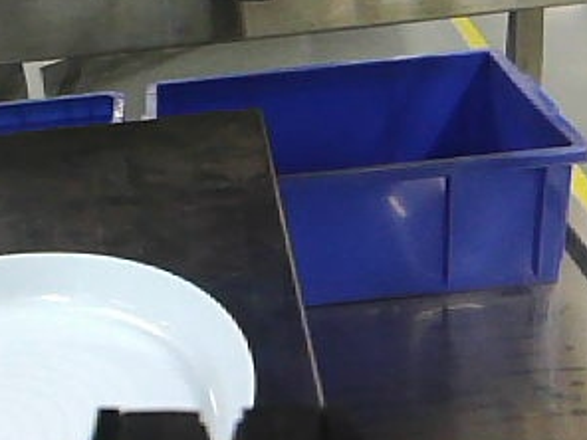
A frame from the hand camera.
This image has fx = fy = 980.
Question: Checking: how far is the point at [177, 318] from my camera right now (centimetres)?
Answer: 35.1 centimetres.

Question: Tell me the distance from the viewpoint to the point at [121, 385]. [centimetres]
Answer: 34.2 centimetres.

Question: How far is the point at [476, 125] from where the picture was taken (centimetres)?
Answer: 124.6 centimetres.

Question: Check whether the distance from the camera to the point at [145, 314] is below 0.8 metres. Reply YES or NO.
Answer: YES.

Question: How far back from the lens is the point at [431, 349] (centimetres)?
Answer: 104.1 centimetres.

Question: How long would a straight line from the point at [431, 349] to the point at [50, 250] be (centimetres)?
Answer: 66.7 centimetres.

